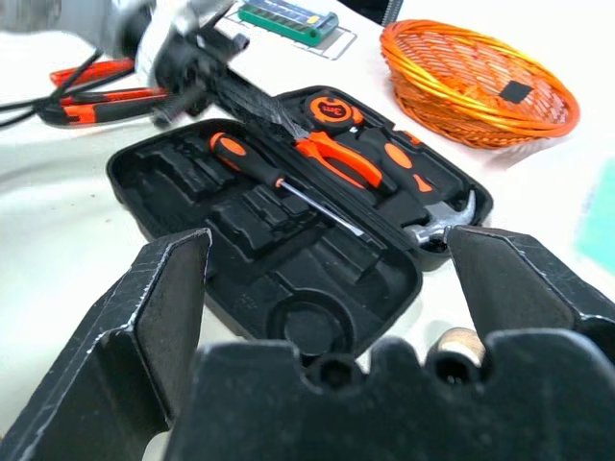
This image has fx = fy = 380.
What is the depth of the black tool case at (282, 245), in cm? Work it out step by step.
Physical size ≈ 23.7 cm
Endpoints: (107, 170), (411, 300)
Size in the image = √((411 - 107)² + (300 - 170)²) = 331 px
Distance from the camera = focal length · physical size / size in the image = 380 · 23.7 / 331 = 27.2 cm
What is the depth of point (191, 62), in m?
0.258
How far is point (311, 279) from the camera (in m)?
0.263
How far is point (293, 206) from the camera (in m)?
0.305
